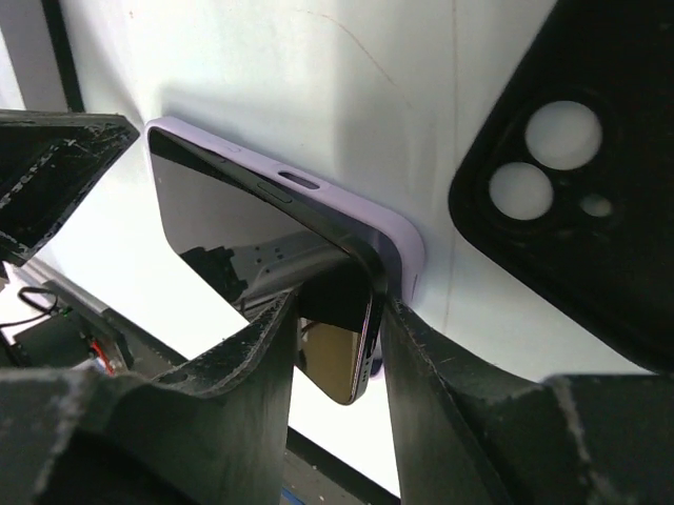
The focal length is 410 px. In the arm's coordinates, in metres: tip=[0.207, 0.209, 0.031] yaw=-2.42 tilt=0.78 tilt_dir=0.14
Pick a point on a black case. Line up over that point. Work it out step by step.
Black case: pixel (569, 179)
Spot straight below the gripper: (331, 293)
Offset right in the picture ≈ 0.063 m
Offset up in the picture ≈ 0.051 m
Picture right, in the arm's axes = (cos(yaw), sin(yaw)) = (cos(-2.42), sin(-2.42)) = (-0.751, -0.661)
Picture up, in the arm's axes = (-sin(yaw), cos(yaw)) = (0.661, -0.751)
Move = offset right × picture right + offset up × picture up = 0.063 × (-0.751, -0.661) + 0.051 × (0.661, -0.751) = (-0.014, -0.080) m
Target = tip + move = (0.207, 0.209) + (-0.014, -0.080) = (0.193, 0.129) m
Distance to move = √((-0.014)² + (-0.080)²) = 0.081 m
Lined up before the move (within 0.02 m)? 0.081 ≥ 0.02, so no
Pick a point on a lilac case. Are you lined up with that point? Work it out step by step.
Lilac case: pixel (407, 238)
Spot straight below the gripper: (331, 293)
Offset right in the picture ≈ 0.020 m
Offset up in the picture ≈ 0.023 m
Picture right, in the arm's axes = (cos(yaw), sin(yaw)) = (cos(-2.42), sin(-2.42)) = (-0.751, -0.661)
Picture up, in the arm's axes = (-sin(yaw), cos(yaw)) = (0.661, -0.751)
Move = offset right × picture right + offset up × picture up = 0.020 × (-0.751, -0.661) + 0.023 × (0.661, -0.751) = (0.000, -0.030) m
Target = tip + move = (0.207, 0.209) + (0.000, -0.030) = (0.207, 0.179) m
Distance to move = √(0.000² + (-0.030)²) = 0.030 m
Lined up (within 0.02 m)? 0.030 ≥ 0.02, so no
